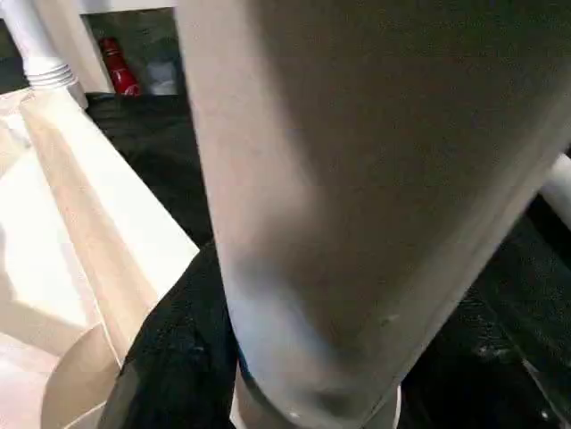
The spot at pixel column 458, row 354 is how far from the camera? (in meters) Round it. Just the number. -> 0.07
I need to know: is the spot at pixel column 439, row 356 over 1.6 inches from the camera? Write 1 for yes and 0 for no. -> 1
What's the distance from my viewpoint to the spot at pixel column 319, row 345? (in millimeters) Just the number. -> 65
